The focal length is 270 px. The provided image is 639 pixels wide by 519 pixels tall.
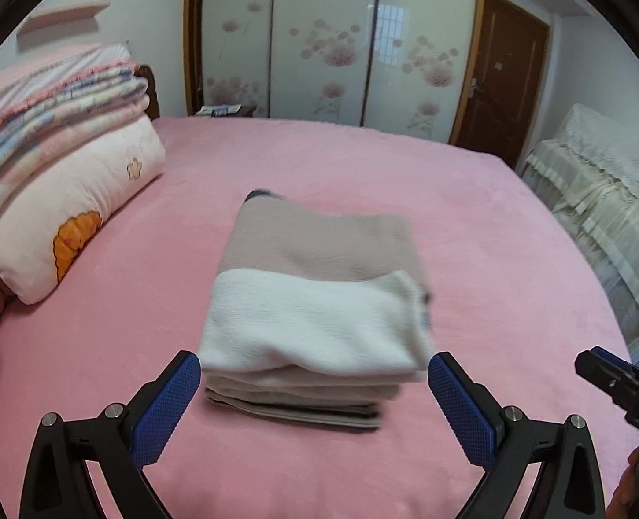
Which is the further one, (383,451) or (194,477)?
(383,451)

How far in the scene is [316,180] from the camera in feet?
2.586

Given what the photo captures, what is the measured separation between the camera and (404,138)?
1.331 meters

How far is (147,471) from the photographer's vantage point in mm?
199

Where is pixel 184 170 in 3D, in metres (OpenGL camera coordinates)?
(-0.438, 0.301, -0.780)

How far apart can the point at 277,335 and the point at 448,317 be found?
1.084ft

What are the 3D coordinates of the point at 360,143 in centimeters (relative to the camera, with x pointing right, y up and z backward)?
(18.7, 52.1, -113.3)

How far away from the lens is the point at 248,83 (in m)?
1.817

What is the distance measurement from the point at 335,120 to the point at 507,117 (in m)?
1.785

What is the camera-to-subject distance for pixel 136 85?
1.434ft

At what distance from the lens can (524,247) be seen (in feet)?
2.126

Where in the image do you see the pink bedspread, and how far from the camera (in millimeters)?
[444,198], 810 millimeters

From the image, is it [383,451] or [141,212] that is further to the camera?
[141,212]

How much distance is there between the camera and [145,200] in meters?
0.632

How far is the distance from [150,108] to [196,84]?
72.8 centimetres

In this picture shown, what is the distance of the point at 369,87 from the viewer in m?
1.684

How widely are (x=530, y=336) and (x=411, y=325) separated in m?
0.367

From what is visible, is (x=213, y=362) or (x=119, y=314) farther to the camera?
(x=119, y=314)
